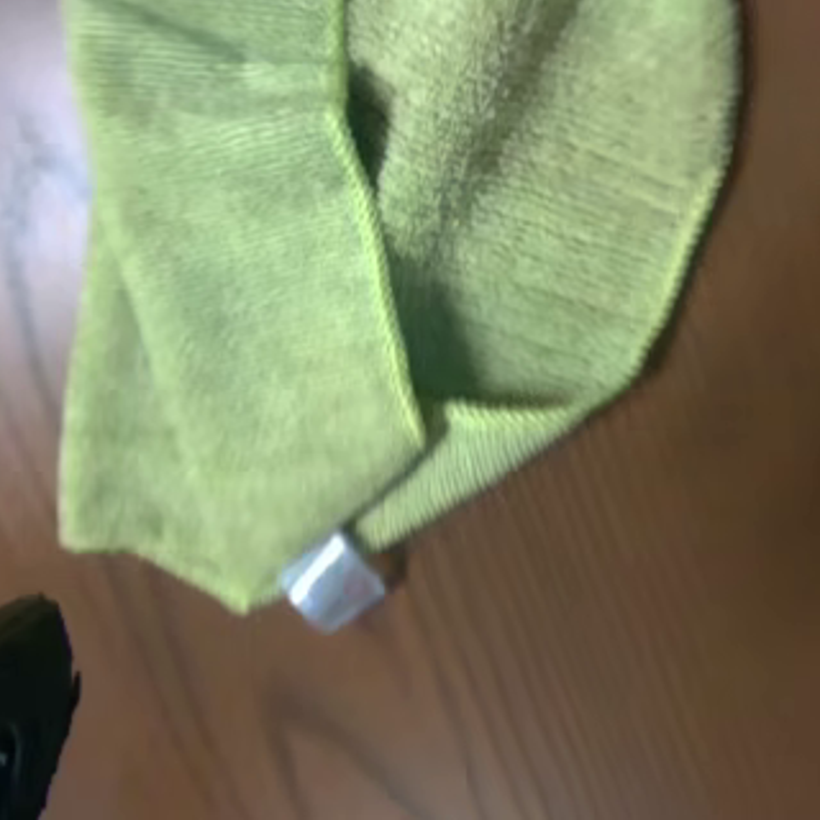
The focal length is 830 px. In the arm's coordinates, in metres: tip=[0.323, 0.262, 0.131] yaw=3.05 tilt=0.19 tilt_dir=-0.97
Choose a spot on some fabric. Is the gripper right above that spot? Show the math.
Fabric: at (411, 85)
Spot straight below the gripper: (525, 339)
Offset right in the image: about -0.031 m
Offset up in the image: about 0.067 m
Image right, in the arm's axes = (cos(yaw), sin(yaw)) = (cos(3.05), sin(3.05)) = (-0.996, 0.091)
Image up, in the arm's axes = (-sin(yaw), cos(yaw)) = (-0.091, -0.996)
Move = offset right * image right + offset up * image up = -0.031 * (-0.996, 0.091) + 0.067 * (-0.091, -0.996) = (0.025, -0.070) m
New position = tip + move = (0.323, 0.262) + (0.025, -0.070) = (0.348, 0.192) m
Distance to move = sqrt(0.025^2 + (-0.070)^2) = 0.074 m
Lined up (within 0.02 m)? 0.074 >= 0.02, so no
